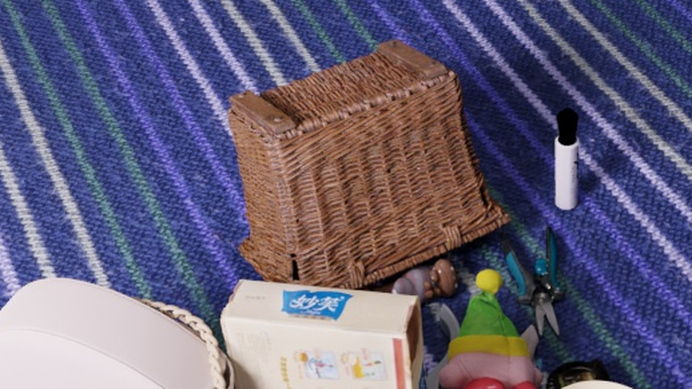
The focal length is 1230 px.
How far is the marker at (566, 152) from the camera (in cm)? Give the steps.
Edge pixels: (566, 108), (566, 210)
Real span across the line of sight ≈ 10.7 cm
Apparent span = 210 - 108 = 102 px
Depth = focal length · real span / apparent span = 1230 · 10.7 / 102 = 129.0 cm
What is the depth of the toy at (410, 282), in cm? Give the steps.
Edge pixels: (372, 290), (451, 263)
Real span across the line of sight ≈ 8.4 cm
Apparent span = √((451 - 372)² + (290 - 263)²) = 83 px
Depth = focal length · real span / apparent span = 1230 · 8.4 / 83 = 124.5 cm
